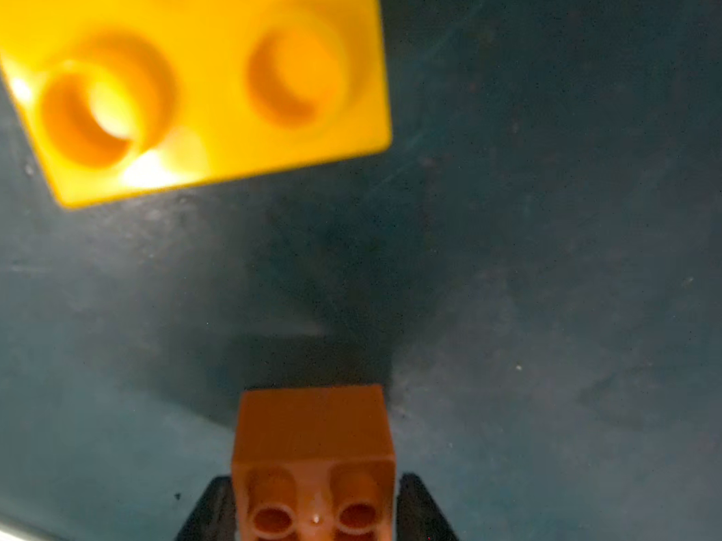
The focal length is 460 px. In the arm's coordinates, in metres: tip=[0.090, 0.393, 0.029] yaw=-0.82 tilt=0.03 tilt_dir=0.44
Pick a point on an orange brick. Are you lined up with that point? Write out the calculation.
Orange brick: pixel (312, 429)
Where the gripper would land: (303, 507)
Gap right in the image ~ 0.002 m
Gap up in the image ~ 0.016 m
Image right, in the arm's axes = (cos(yaw), sin(yaw)) = (cos(-0.82), sin(-0.82)) = (0.682, -0.731)
Image up, in the arm's axes = (-sin(yaw), cos(yaw)) = (0.731, 0.682)
Move = gap right * image right + gap up * image up = 0.002 * (0.682, -0.731) + 0.016 * (0.731, 0.682) = (0.013, 0.009) m
Goal = tip + move = (0.090, 0.393) + (0.013, 0.009) = (0.103, 0.402) m
Length of the move = sqrt(0.013**2 + 0.009**2) = 0.016 m
Lined up (within 0.02 m)? 0.016 < 0.02, so yes
